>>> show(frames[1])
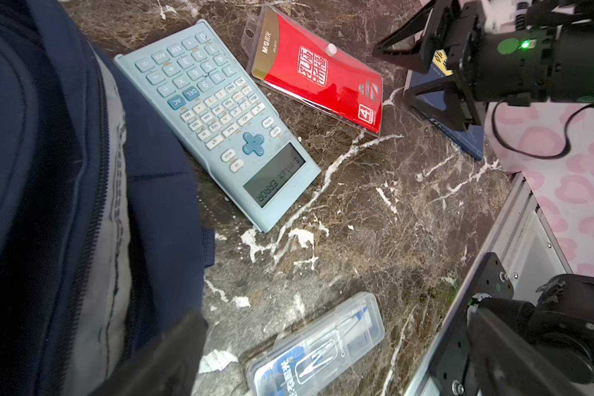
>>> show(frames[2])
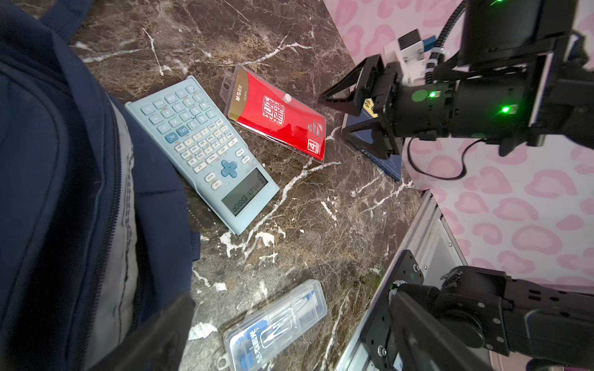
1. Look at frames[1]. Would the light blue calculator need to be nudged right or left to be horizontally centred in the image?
right
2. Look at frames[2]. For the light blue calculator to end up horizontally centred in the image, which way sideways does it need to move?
right
